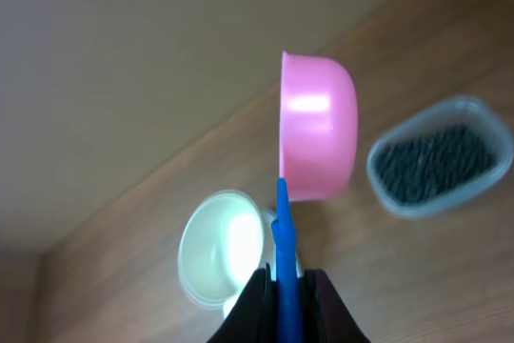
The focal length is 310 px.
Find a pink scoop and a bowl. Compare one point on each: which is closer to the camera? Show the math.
Pink scoop: pixel (319, 113), depth ≈ 14.0 cm
Bowl: pixel (463, 110), depth ≈ 38.6 cm
Depths: 14.0 < 38.6
Closer: pink scoop
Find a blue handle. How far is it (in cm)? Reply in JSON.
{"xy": [283, 230], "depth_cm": 8.7}
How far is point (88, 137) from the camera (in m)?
0.650
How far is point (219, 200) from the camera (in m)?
0.502
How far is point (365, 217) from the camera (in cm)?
47.4
